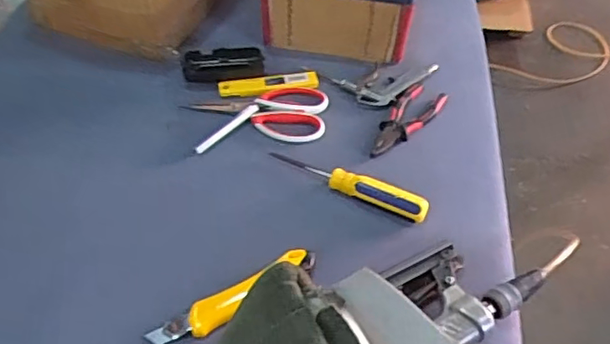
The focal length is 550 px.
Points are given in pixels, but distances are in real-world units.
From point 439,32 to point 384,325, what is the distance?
613mm

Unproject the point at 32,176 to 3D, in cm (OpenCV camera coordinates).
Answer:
(-31.6, 0.5, 63.3)

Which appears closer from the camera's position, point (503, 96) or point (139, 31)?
point (139, 31)

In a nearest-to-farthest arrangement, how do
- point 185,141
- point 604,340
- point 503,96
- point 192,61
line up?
point 185,141
point 192,61
point 604,340
point 503,96

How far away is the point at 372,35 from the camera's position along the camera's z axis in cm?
76.6

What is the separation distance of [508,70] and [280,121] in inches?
59.16

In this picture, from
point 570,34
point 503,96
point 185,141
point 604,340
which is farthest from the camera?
point 570,34

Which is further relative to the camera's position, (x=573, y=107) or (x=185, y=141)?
(x=573, y=107)

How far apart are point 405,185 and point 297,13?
12.16 inches

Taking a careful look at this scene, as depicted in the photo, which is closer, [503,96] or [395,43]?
[395,43]

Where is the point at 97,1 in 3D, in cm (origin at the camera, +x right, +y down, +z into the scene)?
(-28.6, -23.5, 75.2)

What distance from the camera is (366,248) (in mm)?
589

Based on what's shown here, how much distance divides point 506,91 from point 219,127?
147.0 centimetres

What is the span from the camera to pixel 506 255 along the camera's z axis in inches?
23.51

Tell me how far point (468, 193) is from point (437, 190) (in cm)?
3.8

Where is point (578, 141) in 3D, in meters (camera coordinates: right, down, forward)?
(0.898, -0.100, 1.792)

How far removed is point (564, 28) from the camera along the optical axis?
7.180 ft

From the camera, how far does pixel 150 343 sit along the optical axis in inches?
20.14

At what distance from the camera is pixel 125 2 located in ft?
2.40

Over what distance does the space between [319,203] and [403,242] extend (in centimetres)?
10.5

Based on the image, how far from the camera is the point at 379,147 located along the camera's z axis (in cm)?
68.0

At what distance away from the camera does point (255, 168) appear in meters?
0.66

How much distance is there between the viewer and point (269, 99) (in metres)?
0.74
